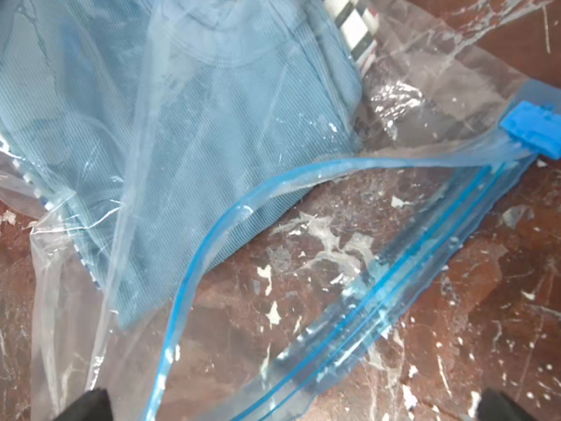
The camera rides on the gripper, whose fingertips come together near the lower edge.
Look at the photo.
Q1. Please tell me if, in the camera image, the end effector must shift up or down to be aimed at the small blue zip slider at pixel 542,130. Reply in plain English.
A1. Move the hand up.

Q2. The small blue zip slider at pixel 542,130 - right of the hand or not? Return a boolean.
A2. True

Q3. Ignoring left-right and up-down, how far ahead of the fingers along the gripper's pointing direction is the small blue zip slider at pixel 542,130? Reply in plain English.
A3. 8.6 cm or so.

